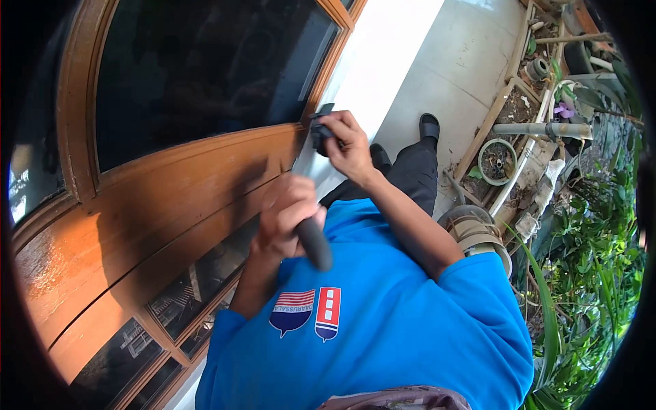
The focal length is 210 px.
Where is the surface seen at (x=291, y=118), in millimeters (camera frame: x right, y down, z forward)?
(-78, -156, 389)

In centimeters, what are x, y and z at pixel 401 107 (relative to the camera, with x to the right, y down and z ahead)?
(36.5, -47.0, 98.0)

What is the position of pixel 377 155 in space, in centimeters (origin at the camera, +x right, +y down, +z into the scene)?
(25.3, -23.5, 112.8)

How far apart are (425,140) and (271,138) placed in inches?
36.19

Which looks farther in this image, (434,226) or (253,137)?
(434,226)

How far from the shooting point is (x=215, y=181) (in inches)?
9.11

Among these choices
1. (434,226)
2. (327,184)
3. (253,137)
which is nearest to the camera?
(253,137)

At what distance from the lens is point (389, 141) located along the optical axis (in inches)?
42.18

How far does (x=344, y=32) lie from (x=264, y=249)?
0.401 meters

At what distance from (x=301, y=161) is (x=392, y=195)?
224mm

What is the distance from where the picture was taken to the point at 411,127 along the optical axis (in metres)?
1.021

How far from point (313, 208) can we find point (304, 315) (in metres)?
0.130

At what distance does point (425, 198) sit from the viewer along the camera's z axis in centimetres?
49.2

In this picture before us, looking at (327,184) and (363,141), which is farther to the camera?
(327,184)

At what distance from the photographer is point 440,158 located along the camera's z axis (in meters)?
1.059

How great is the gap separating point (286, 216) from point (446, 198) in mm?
1209

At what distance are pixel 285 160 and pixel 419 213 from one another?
0.899 feet

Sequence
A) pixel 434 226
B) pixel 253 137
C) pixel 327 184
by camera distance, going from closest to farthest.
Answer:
pixel 253 137, pixel 434 226, pixel 327 184

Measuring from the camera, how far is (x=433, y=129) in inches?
38.41

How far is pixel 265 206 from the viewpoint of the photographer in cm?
22.8

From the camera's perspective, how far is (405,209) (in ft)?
1.145

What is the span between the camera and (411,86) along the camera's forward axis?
3.170 ft
